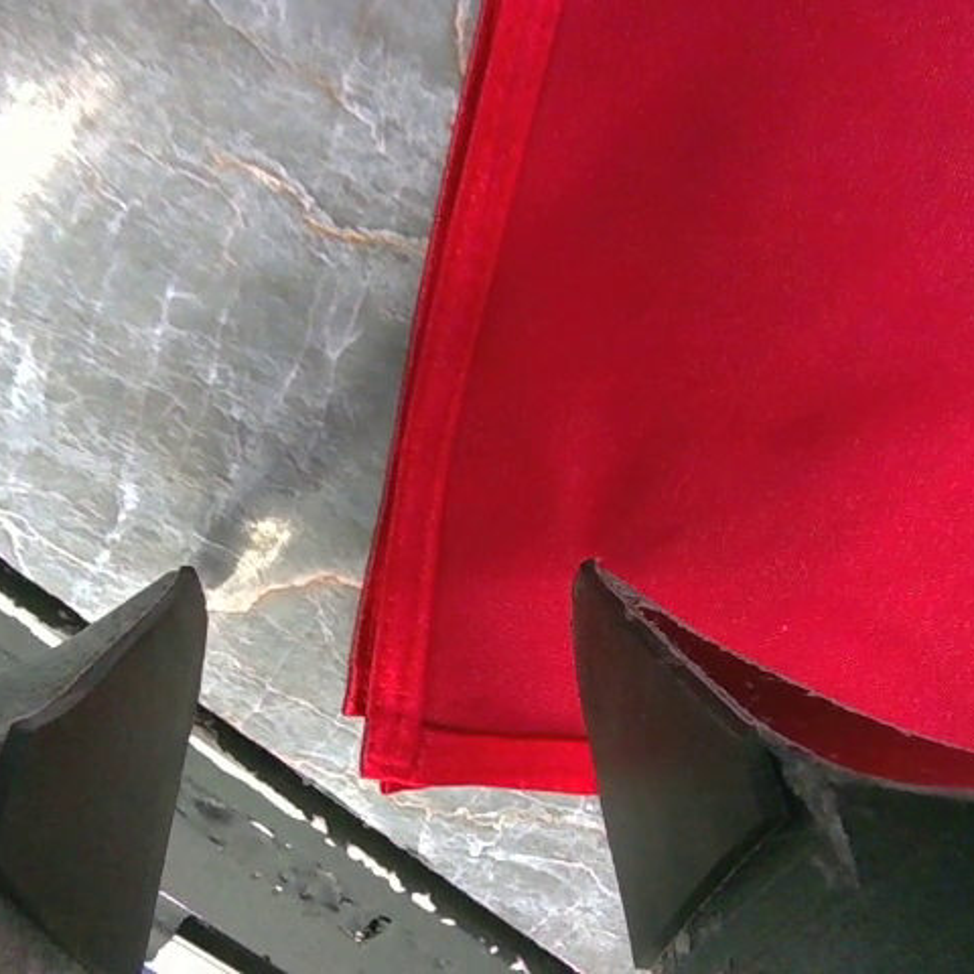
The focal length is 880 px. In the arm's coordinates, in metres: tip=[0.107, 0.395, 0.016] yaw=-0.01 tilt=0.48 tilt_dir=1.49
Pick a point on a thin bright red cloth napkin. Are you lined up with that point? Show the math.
Thin bright red cloth napkin: pixel (835, 366)
Spot straight below the gripper: (387, 577)
Error right in the picture ≈ 0.073 m
Error up in the picture ≈ 0.037 m
Picture right, in the arm's axes = (cos(yaw), sin(yaw)) = (cos(-0.01), sin(-0.01)) = (1.000, -0.010)
Picture up, in the arm's axes = (-sin(yaw), cos(yaw)) = (0.010, 1.000)
Move = error right * picture right + error up * picture up = 0.073 * (1.000, -0.010) + 0.037 * (0.010, 1.000) = (0.073, 0.036) m
Goal = tip + move = (0.107, 0.395) + (0.073, 0.036) = (0.180, 0.431) m
Length of the move = sqrt(0.073^2 + 0.036^2) = 0.081 m
Lined up (within 0.02 m)? 0.081 >= 0.02, so no
